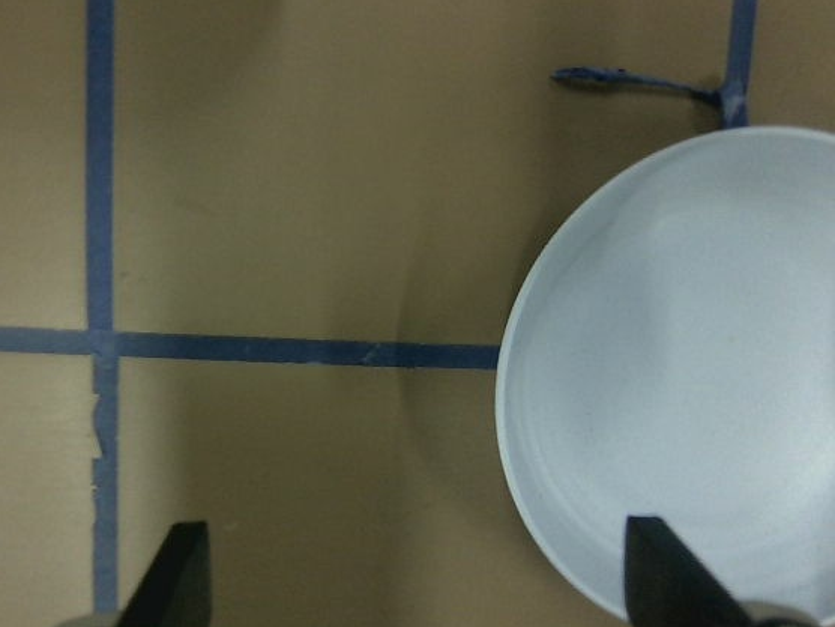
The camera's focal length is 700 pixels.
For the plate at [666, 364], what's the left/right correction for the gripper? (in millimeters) Right 112 mm.
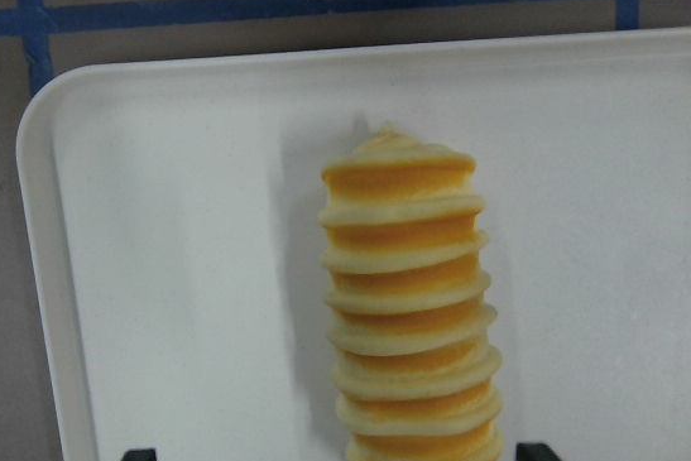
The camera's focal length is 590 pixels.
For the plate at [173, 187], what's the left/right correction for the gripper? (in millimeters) Left 60 mm.
